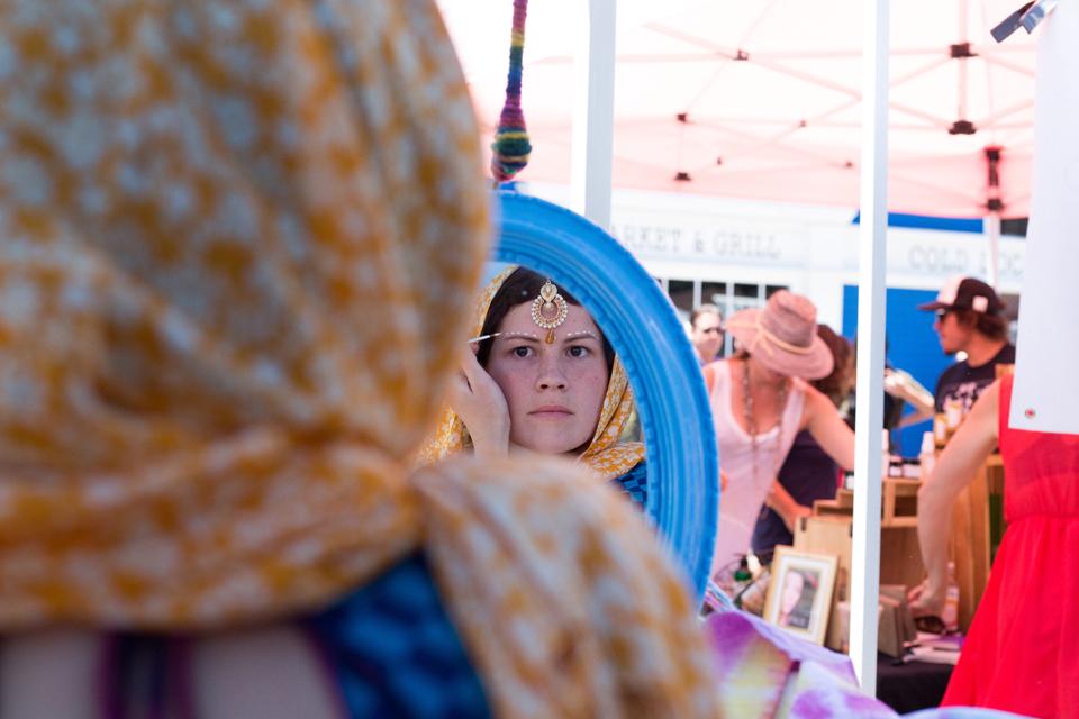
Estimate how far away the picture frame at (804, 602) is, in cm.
266.4
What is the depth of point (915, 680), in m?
2.46
